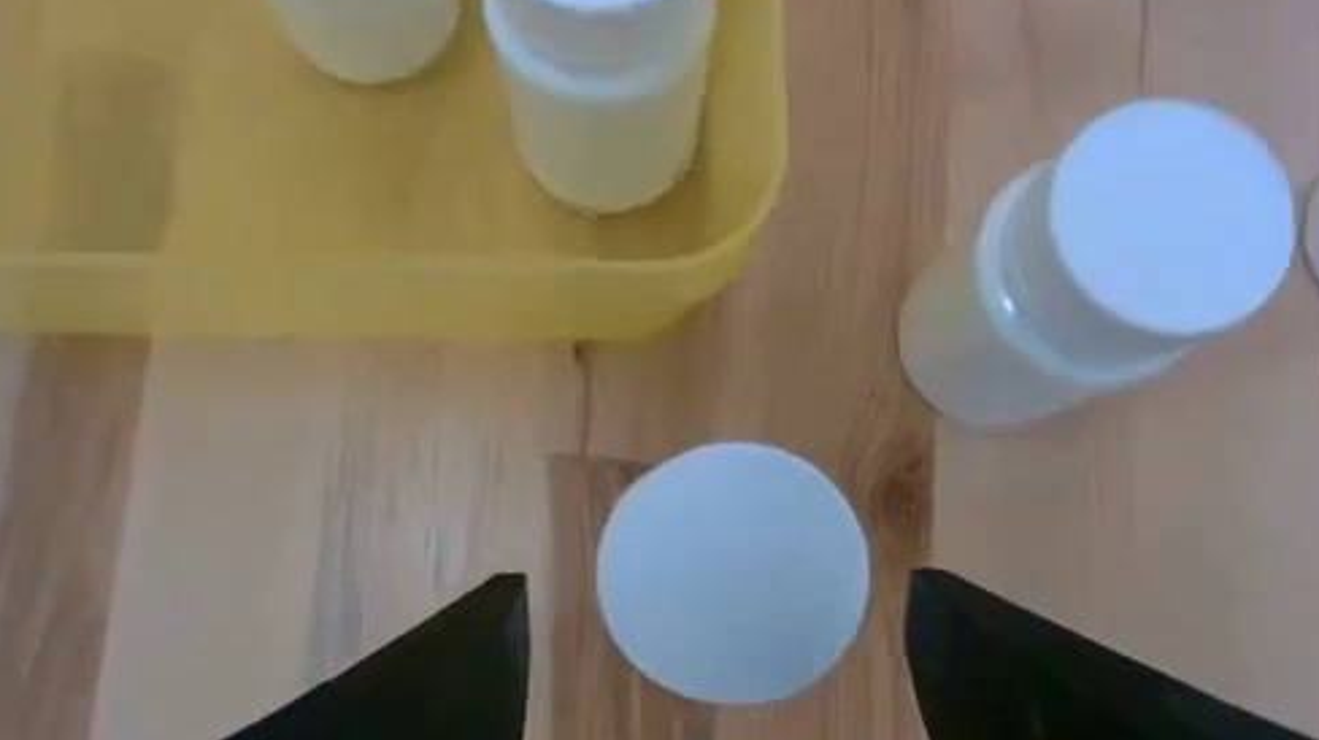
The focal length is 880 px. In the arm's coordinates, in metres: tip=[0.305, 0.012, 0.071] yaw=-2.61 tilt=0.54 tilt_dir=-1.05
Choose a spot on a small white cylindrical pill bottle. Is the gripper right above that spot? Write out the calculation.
Small white cylindrical pill bottle: at (736, 573)
Where the gripper would land: (723, 613)
Gap right in the image: about 0.001 m
Gap up in the image: about 0.006 m
Image right, in the arm's axes = (cos(yaw), sin(yaw)) = (cos(-2.61), sin(-2.61)) = (-0.862, -0.507)
Image up, in the arm's axes = (-sin(yaw), cos(yaw)) = (0.507, -0.862)
Move = gap right * image right + gap up * image up = 0.001 * (-0.862, -0.507) + 0.006 * (0.507, -0.862) = (0.002, -0.006) m
New position = tip + move = (0.305, 0.012) + (0.002, -0.006) = (0.307, 0.006) m
Distance to move = sqrt(0.002^2 + (-0.006)^2) = 0.006 m
Lined up (within 0.02 m)? 0.006 < 0.02, so yes
